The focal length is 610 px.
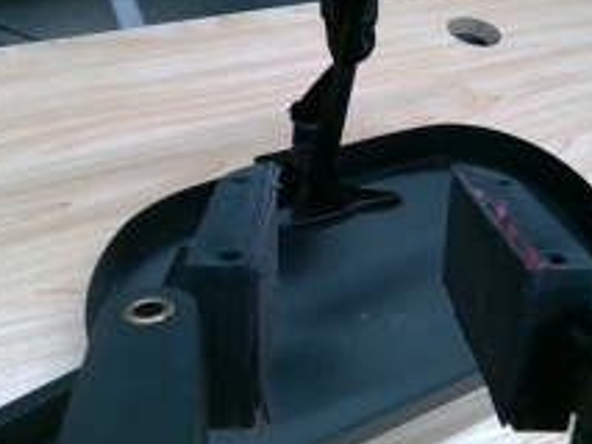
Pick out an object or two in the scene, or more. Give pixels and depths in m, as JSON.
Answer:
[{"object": "post", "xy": [348, 29], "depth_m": 0.234}]

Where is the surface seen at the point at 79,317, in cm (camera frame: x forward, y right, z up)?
(30.7, -10.8, -4.8)

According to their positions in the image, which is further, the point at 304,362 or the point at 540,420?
the point at 304,362

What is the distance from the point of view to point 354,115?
0.436m

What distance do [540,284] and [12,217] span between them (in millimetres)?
330

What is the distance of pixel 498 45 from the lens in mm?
520

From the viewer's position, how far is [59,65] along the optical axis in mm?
441

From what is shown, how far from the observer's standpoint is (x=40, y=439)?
0.064m

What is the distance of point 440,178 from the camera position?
15.50 inches

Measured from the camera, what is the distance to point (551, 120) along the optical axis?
45.3 cm

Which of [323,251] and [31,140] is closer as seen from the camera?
[323,251]

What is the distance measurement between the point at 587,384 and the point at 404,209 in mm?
304

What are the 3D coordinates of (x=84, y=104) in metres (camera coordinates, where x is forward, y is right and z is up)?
(0.414, -0.146, 0.082)

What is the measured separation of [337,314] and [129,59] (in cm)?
26.3

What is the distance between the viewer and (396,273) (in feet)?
1.115

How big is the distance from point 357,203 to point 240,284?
17.8 centimetres

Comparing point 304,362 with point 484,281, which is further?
point 304,362

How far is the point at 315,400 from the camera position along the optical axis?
0.287 m
